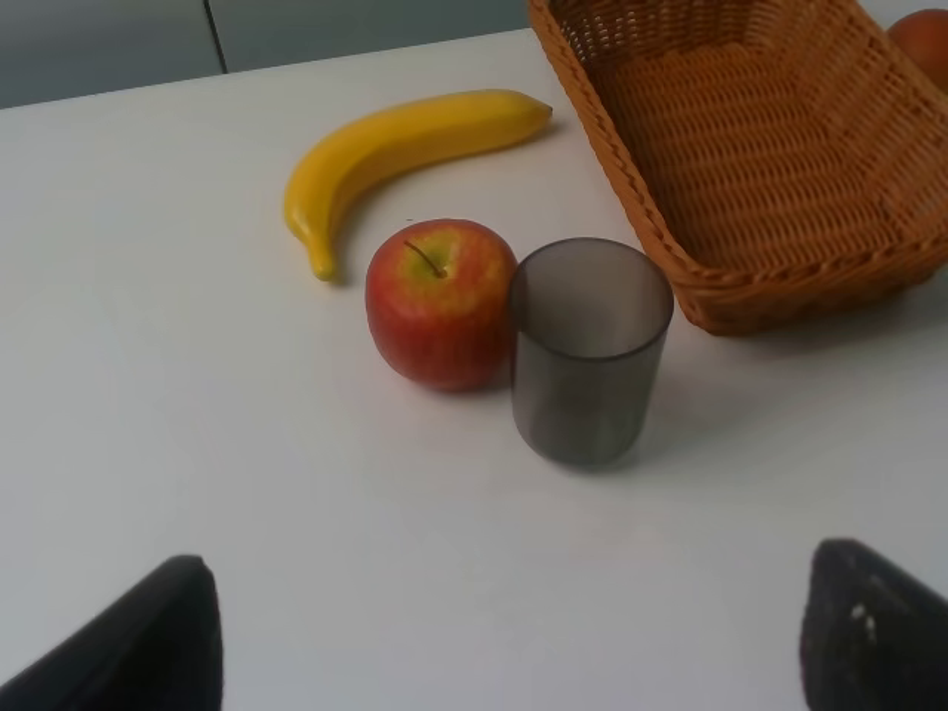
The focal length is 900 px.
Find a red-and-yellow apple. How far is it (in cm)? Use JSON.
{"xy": [439, 301], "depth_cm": 41.0}
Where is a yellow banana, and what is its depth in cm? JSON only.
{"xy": [400, 148], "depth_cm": 54.1}
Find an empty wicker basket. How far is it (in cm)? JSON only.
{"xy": [799, 274], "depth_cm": 41.5}
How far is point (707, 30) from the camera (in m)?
0.602
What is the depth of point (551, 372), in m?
0.367
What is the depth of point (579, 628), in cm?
38.5
